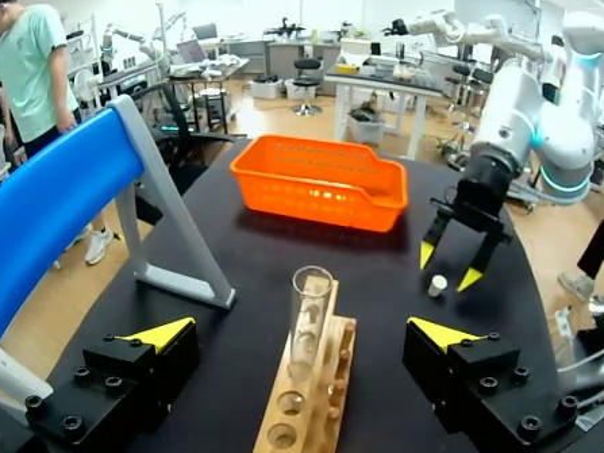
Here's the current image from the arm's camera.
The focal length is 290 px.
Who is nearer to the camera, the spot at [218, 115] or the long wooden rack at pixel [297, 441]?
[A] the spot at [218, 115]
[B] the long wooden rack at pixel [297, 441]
B
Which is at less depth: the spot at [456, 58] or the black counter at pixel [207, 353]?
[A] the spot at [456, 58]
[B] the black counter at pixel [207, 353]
B
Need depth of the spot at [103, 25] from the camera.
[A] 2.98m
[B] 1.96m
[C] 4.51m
A
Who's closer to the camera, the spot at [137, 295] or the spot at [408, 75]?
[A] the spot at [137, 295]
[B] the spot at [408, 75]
A
